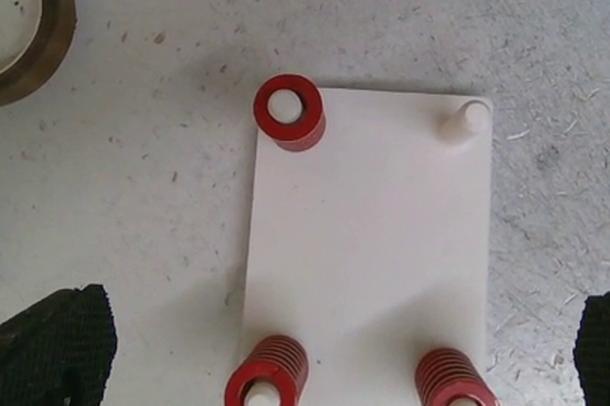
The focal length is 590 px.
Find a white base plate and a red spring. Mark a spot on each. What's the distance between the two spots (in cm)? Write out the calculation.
White base plate: pixel (372, 220), depth ~ 29.9 cm
Red spring: pixel (451, 390), depth ~ 23.1 cm
Difference in the image plane ~ 6.3 cm
Depth difference = 29.9 - 23.1 = 6.8 cm
Straight-line distance = sqrt(difference in the image plane**2 + depth difference**2) = sqrt(6.3**2 + 6.8**2) = 9.3 cm
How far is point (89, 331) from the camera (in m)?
0.087
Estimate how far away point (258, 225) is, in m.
0.302
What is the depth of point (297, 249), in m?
0.298
